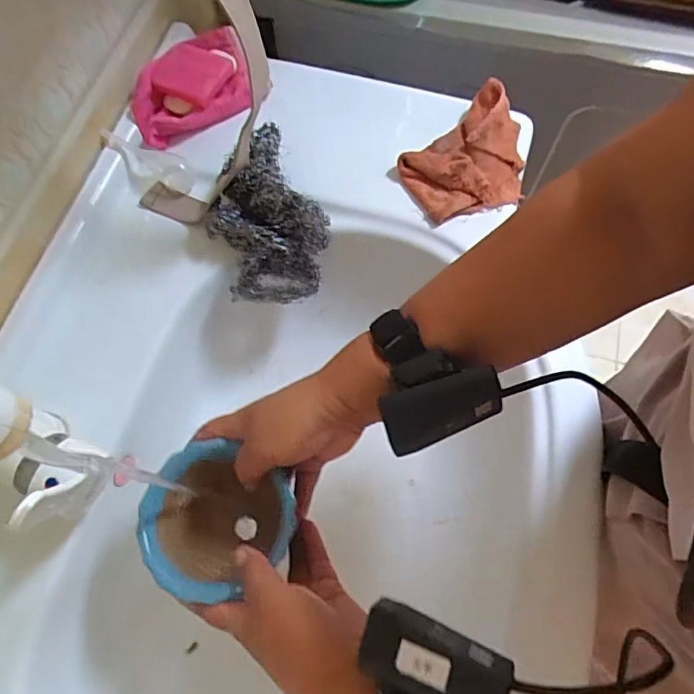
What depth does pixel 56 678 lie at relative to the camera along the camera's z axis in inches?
15.48

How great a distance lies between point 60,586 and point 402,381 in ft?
1.096

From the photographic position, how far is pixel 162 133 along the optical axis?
0.510m

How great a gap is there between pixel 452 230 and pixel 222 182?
0.216 m

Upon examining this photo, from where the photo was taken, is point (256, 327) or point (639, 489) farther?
point (256, 327)

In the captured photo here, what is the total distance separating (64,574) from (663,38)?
0.777 m

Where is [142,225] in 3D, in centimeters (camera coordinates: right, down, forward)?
(-19.5, -11.6, 49.5)

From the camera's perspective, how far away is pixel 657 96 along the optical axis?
599 millimetres

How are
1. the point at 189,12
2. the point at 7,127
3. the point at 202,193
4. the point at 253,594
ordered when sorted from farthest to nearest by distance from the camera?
the point at 189,12
the point at 202,193
the point at 7,127
the point at 253,594

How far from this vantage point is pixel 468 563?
1.459 feet

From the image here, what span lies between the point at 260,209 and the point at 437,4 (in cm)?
32.9

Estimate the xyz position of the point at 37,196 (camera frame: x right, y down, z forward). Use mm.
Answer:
(-265, -129, 443)

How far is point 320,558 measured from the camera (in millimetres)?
370

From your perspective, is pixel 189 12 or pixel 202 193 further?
pixel 189 12

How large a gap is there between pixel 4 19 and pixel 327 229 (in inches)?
11.10

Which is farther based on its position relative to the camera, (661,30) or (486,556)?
(661,30)

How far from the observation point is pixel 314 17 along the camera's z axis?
0.597m

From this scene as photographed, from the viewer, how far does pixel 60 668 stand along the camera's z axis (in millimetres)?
397

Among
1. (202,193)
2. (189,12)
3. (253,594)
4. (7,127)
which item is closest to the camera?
(253,594)

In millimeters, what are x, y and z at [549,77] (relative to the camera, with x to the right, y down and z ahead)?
(233, -311, 602)

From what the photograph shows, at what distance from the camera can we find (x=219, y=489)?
0.414 meters

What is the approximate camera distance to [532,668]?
1.289ft

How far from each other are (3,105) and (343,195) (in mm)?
399
